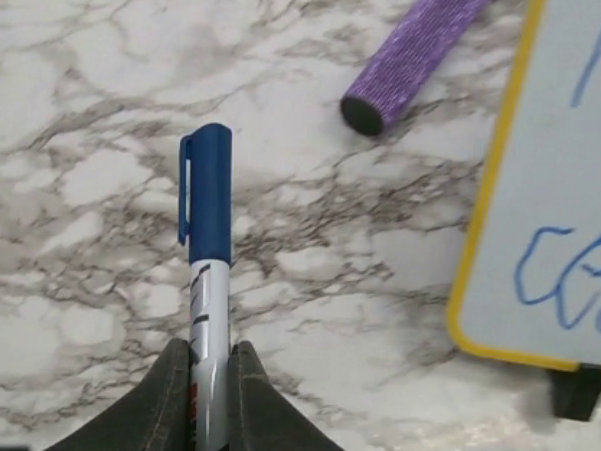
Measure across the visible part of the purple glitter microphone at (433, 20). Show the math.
Actual size ~ 3.7 cm
Endpoints: (414, 5), (457, 39)
Apparent size = sqrt((457 - 414)**2 + (39 - 5)**2) = 55 px
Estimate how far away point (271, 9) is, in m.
0.428
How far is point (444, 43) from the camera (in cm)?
37.7
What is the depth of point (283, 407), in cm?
10.0
